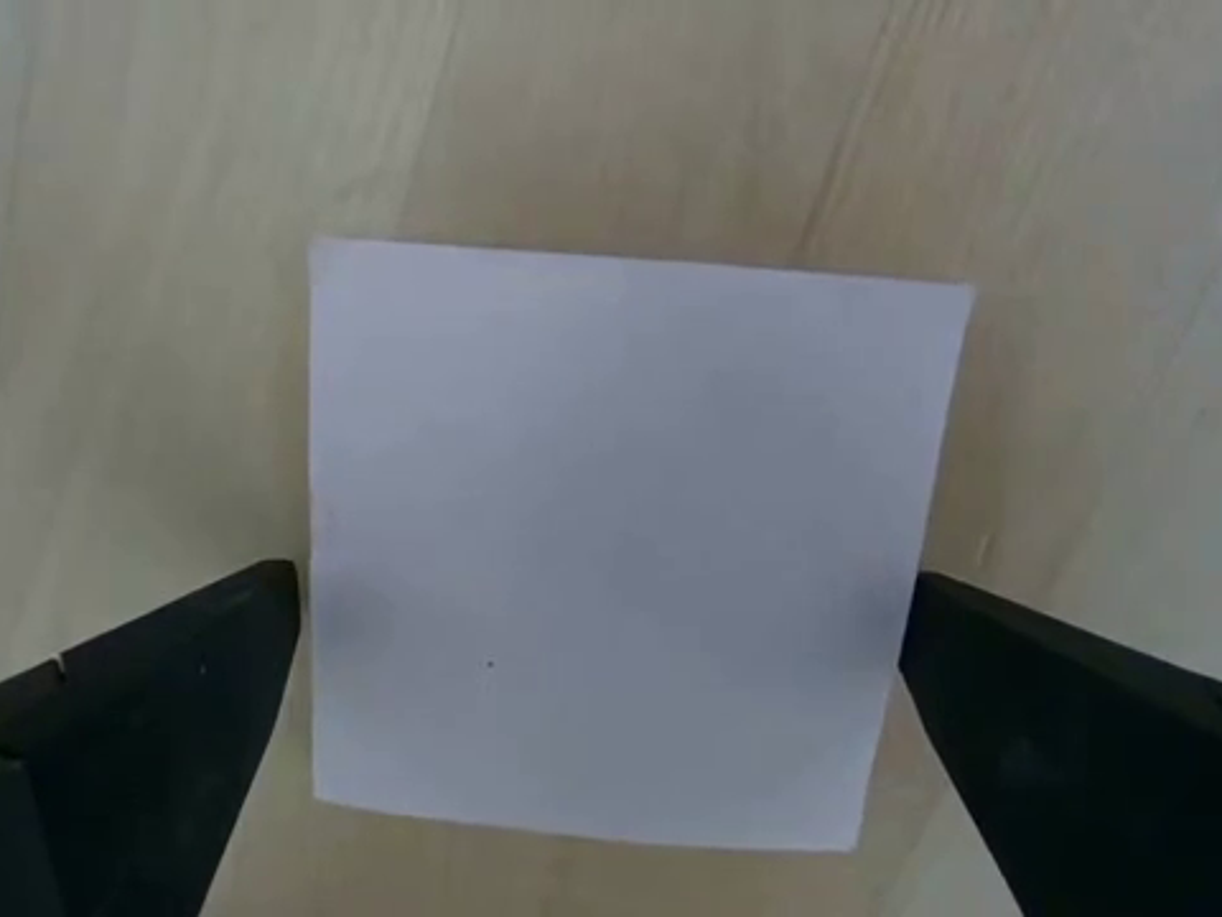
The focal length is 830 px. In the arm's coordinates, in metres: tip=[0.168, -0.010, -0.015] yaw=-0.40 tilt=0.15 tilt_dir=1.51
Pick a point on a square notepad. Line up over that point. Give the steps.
Square notepad: at (622, 533)
Spot straight below the gripper: (600, 610)
Offset right in the picture ~ 0.003 m
Offset up in the picture ~ 0.011 m
Picture right, in the arm's axes = (cos(yaw), sin(yaw)) = (cos(-0.40), sin(-0.40)) = (0.921, -0.389)
Picture up, in the arm's axes = (-sin(yaw), cos(yaw)) = (0.389, 0.921)
Move = offset right * picture right + offset up * picture up = 0.003 * (0.921, -0.389) + 0.011 * (0.389, 0.921) = (0.007, 0.009) m
Goal = tip + move = (0.168, -0.010) + (0.007, 0.009) = (0.175, -0.001) m
Distance to move = sqrt(0.007**2 + 0.009**2) = 0.011 m
Lined up before moving (within 0.02 m)? 0.011 < 0.02, so yes
